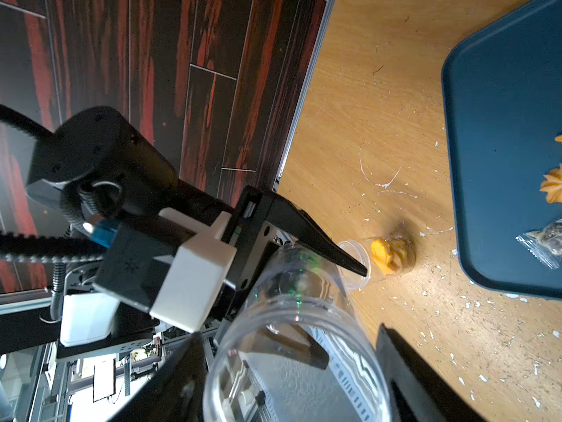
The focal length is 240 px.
From the camera's view, which way would the small packet at pixel 551,243 have to be slid to move it away from the gripper, left or right?
Answer: right
Where, left or right, would the blue tray at pixel 532,74 be in a left-right mirrored copy of the picture?
Answer: left
Once the photo is flipped top to bottom, which side of the frame holds the blue tray at pixel 532,74, right or left?
Answer: right
If a perception system reported the small packet at pixel 551,243's side relative to the gripper in the camera view without error, which side would it report, left or right?
Answer: right
